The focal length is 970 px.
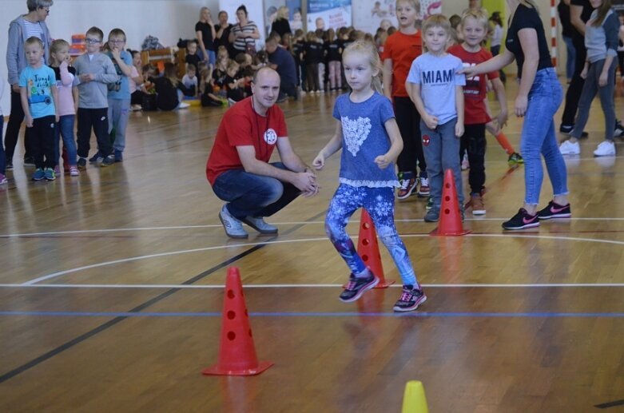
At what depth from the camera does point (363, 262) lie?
201 inches

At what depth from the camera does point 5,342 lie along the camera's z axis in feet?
15.1

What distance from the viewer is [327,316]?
4730 mm

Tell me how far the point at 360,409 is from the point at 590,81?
743 centimetres

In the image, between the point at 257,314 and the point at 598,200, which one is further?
the point at 598,200

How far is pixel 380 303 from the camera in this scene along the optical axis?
493 centimetres

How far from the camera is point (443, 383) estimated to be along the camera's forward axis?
3.70 meters

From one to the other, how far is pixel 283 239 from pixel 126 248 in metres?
1.08

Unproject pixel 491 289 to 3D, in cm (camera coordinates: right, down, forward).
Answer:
(94, 43, 504)

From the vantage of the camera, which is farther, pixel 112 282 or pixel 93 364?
pixel 112 282

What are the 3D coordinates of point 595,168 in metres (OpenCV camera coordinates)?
(2.62, -0.35, 8.92)

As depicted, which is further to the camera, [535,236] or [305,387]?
[535,236]

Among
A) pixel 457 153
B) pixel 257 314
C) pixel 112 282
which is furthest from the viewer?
pixel 457 153

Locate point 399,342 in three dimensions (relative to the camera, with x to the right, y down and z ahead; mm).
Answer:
(386, 597, 4246)

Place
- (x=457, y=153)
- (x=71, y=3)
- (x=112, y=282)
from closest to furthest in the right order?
(x=112, y=282) → (x=457, y=153) → (x=71, y=3)

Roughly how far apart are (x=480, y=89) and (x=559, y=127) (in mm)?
4767

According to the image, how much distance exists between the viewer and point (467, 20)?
7328 mm

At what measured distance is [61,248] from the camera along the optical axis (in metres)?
6.77

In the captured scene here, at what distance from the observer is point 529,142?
6520 millimetres

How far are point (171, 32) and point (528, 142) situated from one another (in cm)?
1813

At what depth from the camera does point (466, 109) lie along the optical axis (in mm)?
7398

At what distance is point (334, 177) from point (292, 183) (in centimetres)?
296

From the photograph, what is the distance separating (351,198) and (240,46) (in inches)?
659
